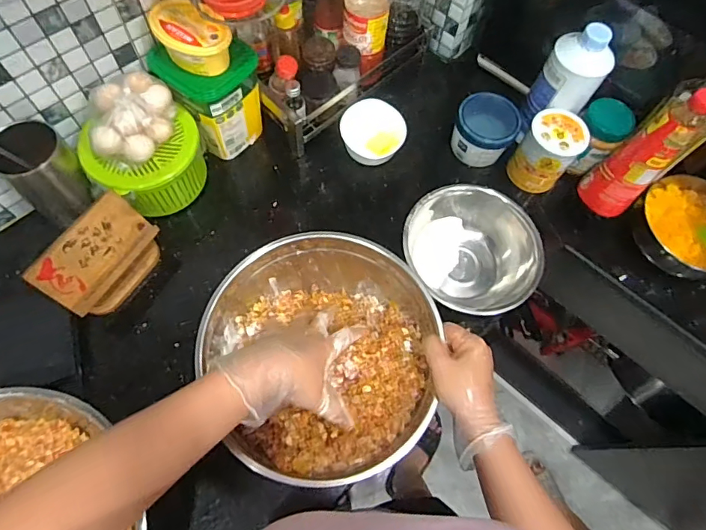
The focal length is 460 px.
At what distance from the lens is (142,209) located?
2.211 ft

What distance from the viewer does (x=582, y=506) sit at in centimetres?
139.9

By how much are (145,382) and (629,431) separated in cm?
129.0

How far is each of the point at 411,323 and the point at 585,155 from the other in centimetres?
41.2

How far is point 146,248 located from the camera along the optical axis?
0.660 metres

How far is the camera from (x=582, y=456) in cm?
140.4

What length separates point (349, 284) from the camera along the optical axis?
2.170 ft

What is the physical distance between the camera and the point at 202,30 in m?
0.581

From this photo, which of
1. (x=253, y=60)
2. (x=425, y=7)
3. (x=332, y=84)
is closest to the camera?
(x=253, y=60)

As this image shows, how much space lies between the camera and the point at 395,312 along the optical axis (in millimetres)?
626

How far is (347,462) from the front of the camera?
0.539m

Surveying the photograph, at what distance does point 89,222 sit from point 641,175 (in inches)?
29.02

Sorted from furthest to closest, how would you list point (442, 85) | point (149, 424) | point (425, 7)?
point (442, 85)
point (425, 7)
point (149, 424)

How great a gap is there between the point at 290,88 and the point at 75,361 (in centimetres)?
47.9

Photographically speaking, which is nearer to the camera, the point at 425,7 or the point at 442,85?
the point at 425,7

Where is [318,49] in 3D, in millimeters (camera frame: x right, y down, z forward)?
(-57, -355, 726)

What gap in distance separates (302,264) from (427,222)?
206mm

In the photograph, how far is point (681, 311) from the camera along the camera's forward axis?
0.749 m

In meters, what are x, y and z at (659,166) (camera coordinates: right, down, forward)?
(0.408, -0.133, 0.606)

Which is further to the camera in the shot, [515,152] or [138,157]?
[515,152]

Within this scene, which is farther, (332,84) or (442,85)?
(442,85)

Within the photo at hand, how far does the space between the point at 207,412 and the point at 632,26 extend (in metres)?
0.777

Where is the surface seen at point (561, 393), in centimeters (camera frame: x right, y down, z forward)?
(62.4, 37.5, 143.5)
